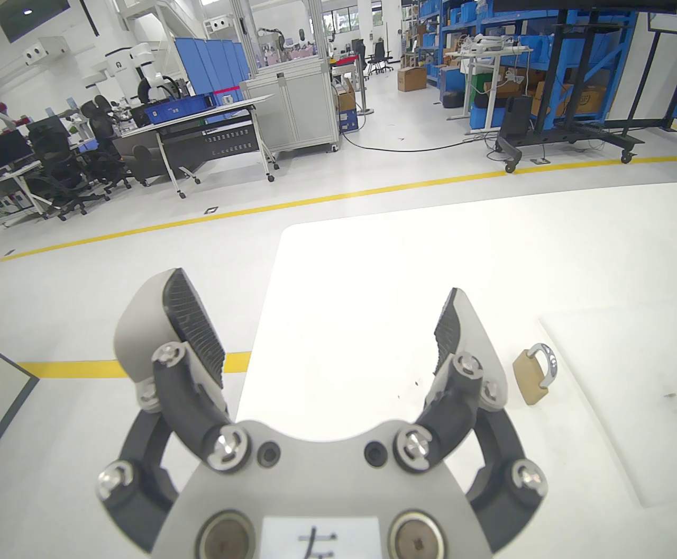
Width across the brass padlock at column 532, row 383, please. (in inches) 1.7 inches, roughly.
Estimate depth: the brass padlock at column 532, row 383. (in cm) I'd estimate 23.6 centimeters.
